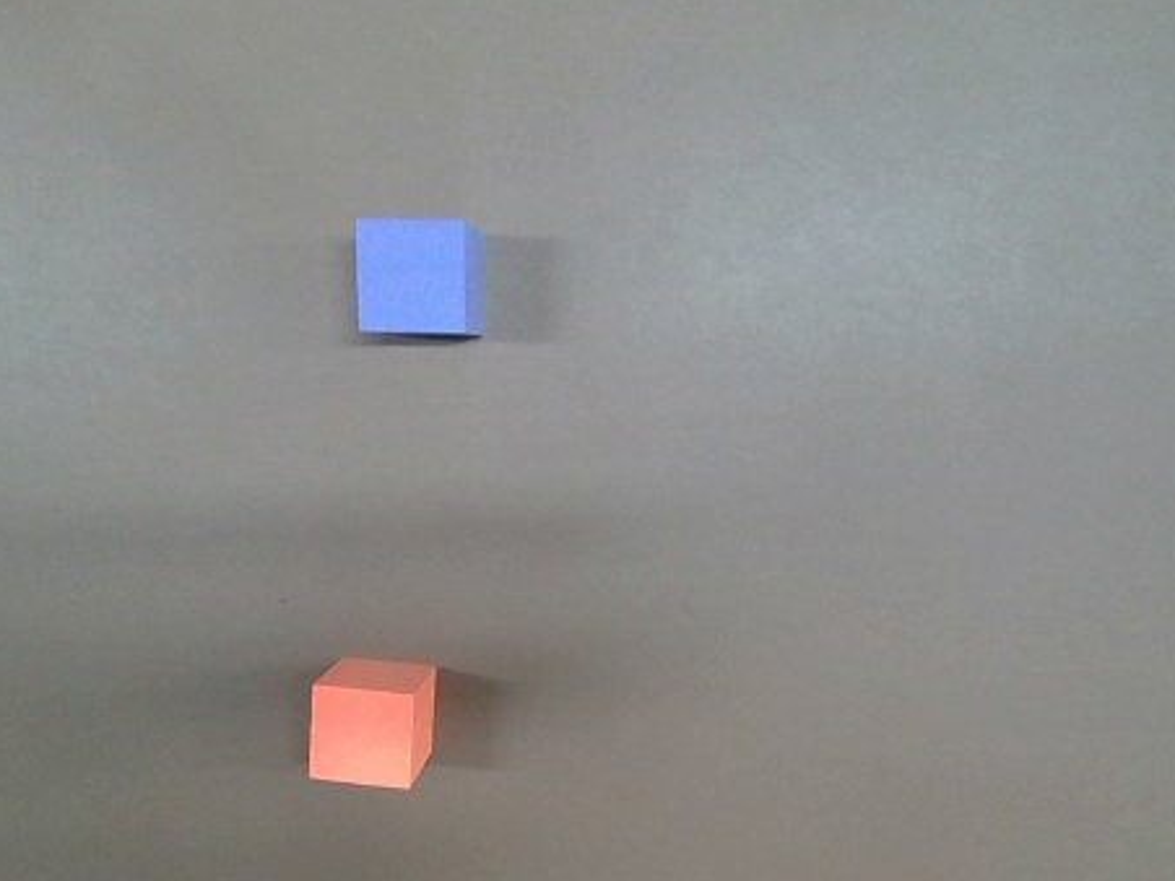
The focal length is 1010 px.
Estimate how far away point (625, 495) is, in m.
0.62
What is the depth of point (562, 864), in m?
0.67
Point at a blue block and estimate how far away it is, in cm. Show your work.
Position in the image: (417, 263)
Opposite edges: (357, 278), (482, 278)
Span in pixels = 482 - 357 = 125 px
Actual span ~ 6.8 cm
Depth = focal length * actual span / span in pixels = 1010 * 6.8 / 125 = 54.9 cm
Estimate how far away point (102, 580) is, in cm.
64.8
